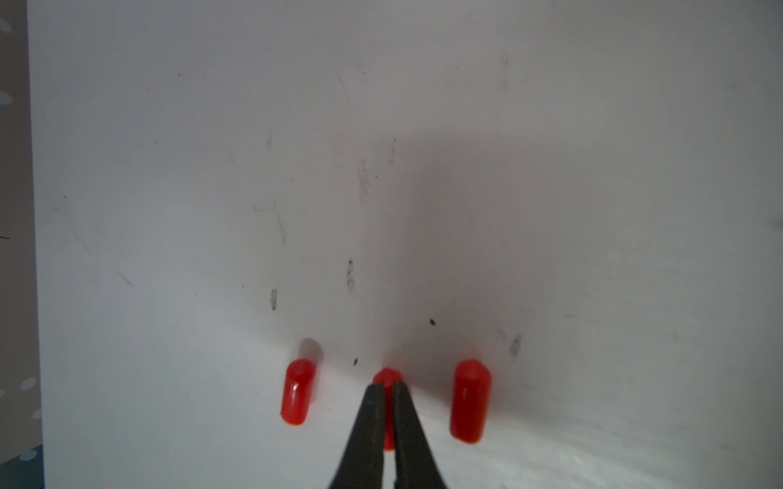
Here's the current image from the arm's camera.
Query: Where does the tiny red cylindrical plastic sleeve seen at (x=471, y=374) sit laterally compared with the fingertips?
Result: 1.1 inches to the right
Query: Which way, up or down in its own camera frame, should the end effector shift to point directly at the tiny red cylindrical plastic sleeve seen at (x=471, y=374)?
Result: up
